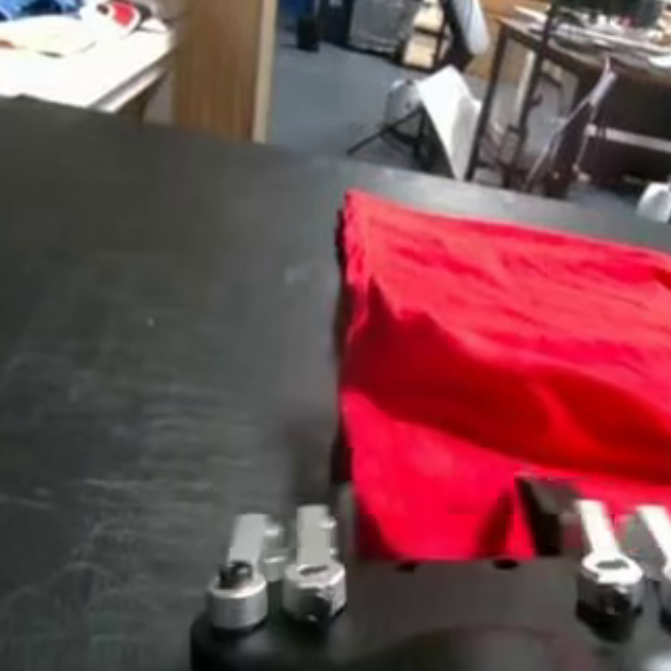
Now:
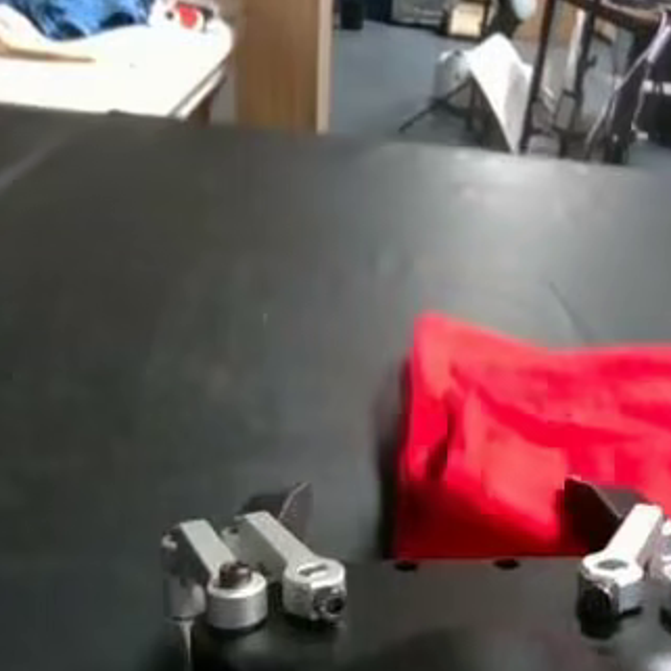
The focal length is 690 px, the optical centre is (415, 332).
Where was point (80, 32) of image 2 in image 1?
[0, 15]
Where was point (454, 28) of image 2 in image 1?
[408, 57]
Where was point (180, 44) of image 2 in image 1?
[112, 40]
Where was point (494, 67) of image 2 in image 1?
[444, 99]
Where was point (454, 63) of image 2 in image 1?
[406, 92]
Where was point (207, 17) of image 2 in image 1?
[145, 16]
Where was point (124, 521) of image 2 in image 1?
out of view
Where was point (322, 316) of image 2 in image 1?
[218, 323]
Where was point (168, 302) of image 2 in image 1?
[47, 296]
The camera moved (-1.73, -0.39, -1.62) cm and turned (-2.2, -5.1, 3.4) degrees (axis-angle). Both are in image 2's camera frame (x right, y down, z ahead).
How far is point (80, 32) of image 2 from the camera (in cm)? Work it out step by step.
Same point in image 1: (0, 15)
Lens distortion: small
Corrected for the turn = (0, 15) rotated by (2.2, 5.1, -3.4) degrees = (55, 22)
Parallax in x = 55 − 80 = -25 px
Pixels from centre = 55 − 415 = -360 px
Depth = (focal length × move right − pixels from centre × move ahead) ÷ parallax = (690 × (-1.73) − (-360) × (-1.62)) ÷ (-25) = (-1193.7 − 583.2) ÷ (-25) = -1776.9 ÷ (-25) = 71.1 cm
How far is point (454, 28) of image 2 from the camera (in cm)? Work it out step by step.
Same point in image 1: (408, 57)
Lens distortion: small
Corrected for the turn = (408, 57) rotated by (2.2, 5.1, -3.4) degrees = (452, 24)
Parallax in y = 24 − 28 = -4 px, too small to triangulate
Estimated depth ≈ 562.5 cm
